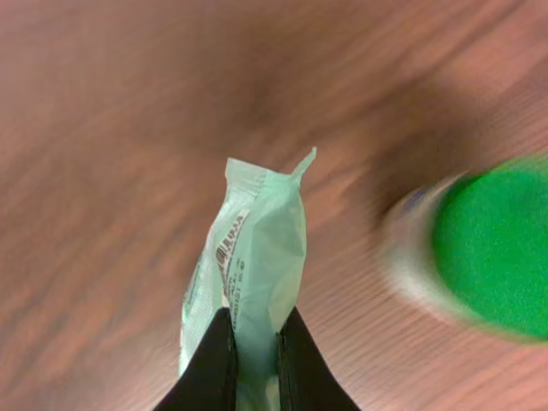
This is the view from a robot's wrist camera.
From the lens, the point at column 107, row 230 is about 21.7 cm away.
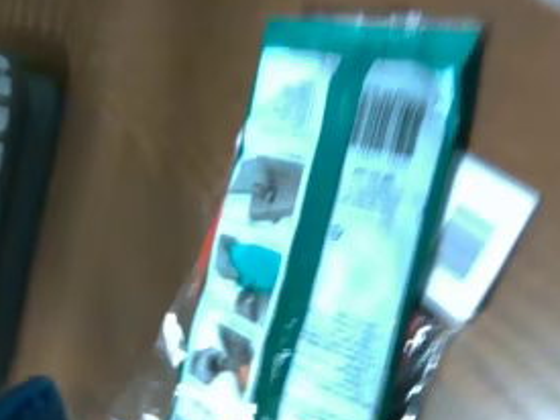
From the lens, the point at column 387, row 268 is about 30.3 cm away.
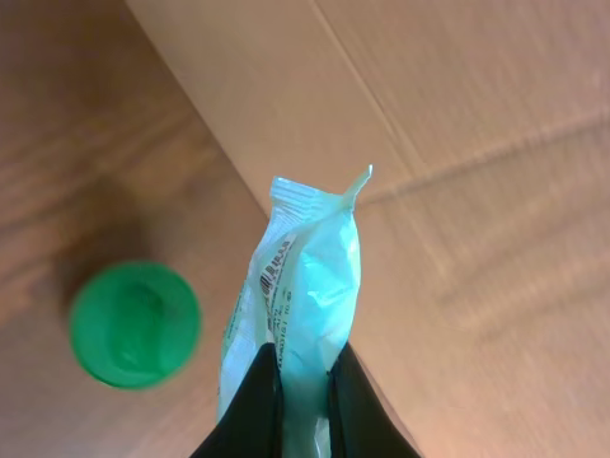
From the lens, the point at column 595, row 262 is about 18.8 cm away.
